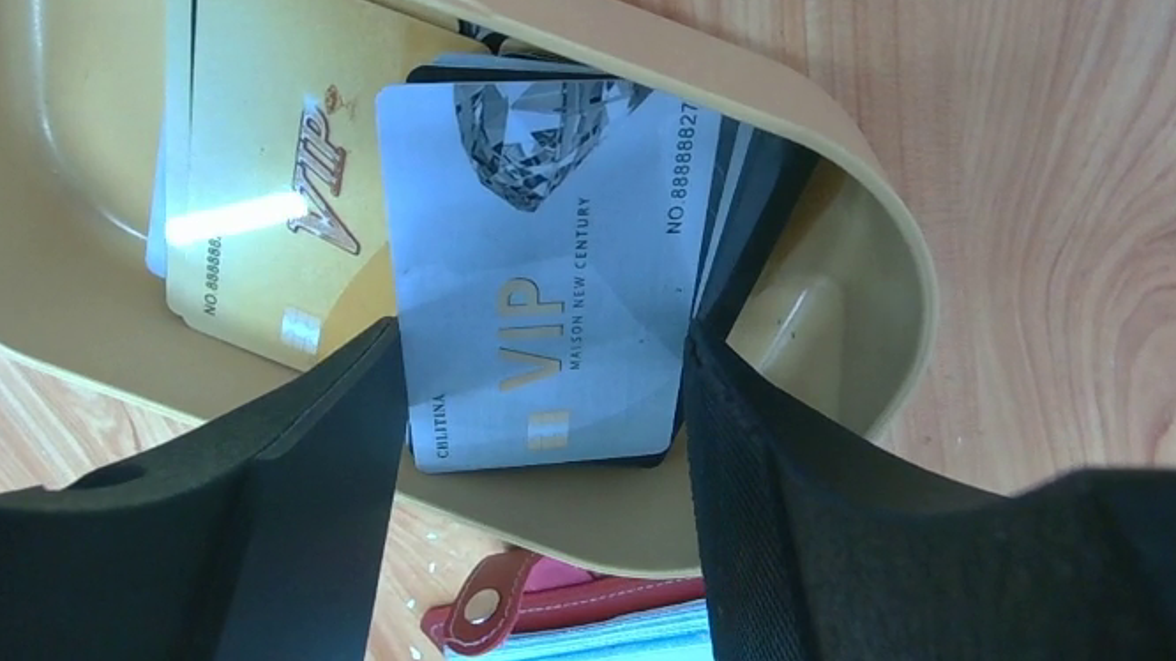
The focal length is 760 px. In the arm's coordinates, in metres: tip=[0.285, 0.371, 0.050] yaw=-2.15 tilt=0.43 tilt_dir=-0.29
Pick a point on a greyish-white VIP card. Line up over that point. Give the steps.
Greyish-white VIP card: pixel (539, 273)
Spot straight below the gripper: (542, 334)
Error right in the image ≈ 0.002 m
Error up in the image ≈ 0.021 m
Image right, in the arm's axes = (cos(yaw), sin(yaw)) = (cos(-2.15), sin(-2.15)) = (-0.547, -0.837)
Image up, in the arm's axes = (-sin(yaw), cos(yaw)) = (0.837, -0.547)
Move = error right × image right + error up × image up = 0.002 × (-0.547, -0.837) + 0.021 × (0.837, -0.547) = (0.016, -0.013) m
Goal = tip + move = (0.285, 0.371) + (0.016, -0.013) = (0.301, 0.358) m
Length of the move = √(0.016² + (-0.013)²) = 0.021 m
Lined up already (within 0.02 m)? 0.021 ≥ 0.02, so no
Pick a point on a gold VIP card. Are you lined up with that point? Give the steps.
Gold VIP card: pixel (274, 151)
Spot straight below the gripper: (542, 334)
Error right in the image ≈ -0.051 m
Error up in the image ≈ 0.035 m
Image right, in the arm's axes = (cos(yaw), sin(yaw)) = (cos(-2.15), sin(-2.15)) = (-0.547, -0.837)
Image up, in the arm's axes = (-sin(yaw), cos(yaw)) = (0.837, -0.547)
Move = error right × image right + error up × image up = -0.051 × (-0.547, -0.837) + 0.035 × (0.837, -0.547) = (0.057, 0.024) m
Goal = tip + move = (0.285, 0.371) + (0.057, 0.024) = (0.342, 0.395) m
Length of the move = √(0.057² + 0.024²) = 0.062 m
Lined up (within 0.02 m)? 0.062 ≥ 0.02, so no
